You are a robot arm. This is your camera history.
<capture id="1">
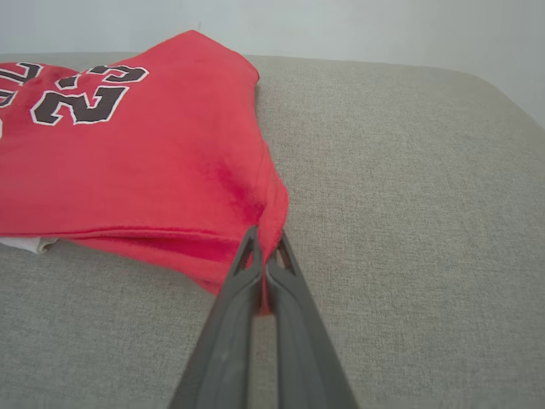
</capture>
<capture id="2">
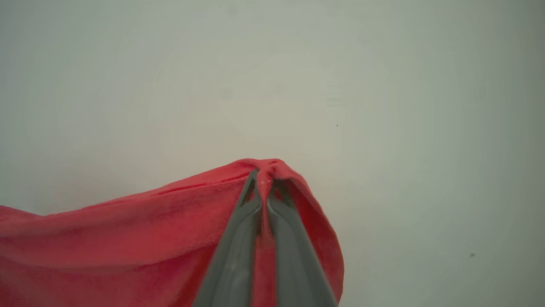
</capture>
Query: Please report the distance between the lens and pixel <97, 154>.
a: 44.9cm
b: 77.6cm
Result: a: 44.9cm
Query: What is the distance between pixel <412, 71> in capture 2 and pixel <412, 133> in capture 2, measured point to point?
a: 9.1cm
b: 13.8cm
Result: a: 9.1cm
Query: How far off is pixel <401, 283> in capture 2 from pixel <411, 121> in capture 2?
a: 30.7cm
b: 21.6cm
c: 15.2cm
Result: a: 30.7cm
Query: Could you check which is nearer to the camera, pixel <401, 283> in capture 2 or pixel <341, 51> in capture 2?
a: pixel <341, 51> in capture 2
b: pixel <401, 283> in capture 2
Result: a: pixel <341, 51> in capture 2
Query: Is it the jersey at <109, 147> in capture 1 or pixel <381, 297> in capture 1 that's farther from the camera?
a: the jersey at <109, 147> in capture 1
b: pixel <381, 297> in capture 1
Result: a: the jersey at <109, 147> in capture 1
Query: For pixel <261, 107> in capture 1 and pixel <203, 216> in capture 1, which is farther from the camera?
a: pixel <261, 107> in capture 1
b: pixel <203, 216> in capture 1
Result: a: pixel <261, 107> in capture 1
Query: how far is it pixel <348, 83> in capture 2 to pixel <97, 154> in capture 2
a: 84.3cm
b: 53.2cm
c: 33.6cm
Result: b: 53.2cm
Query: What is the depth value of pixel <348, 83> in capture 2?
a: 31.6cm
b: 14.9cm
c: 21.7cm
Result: a: 31.6cm
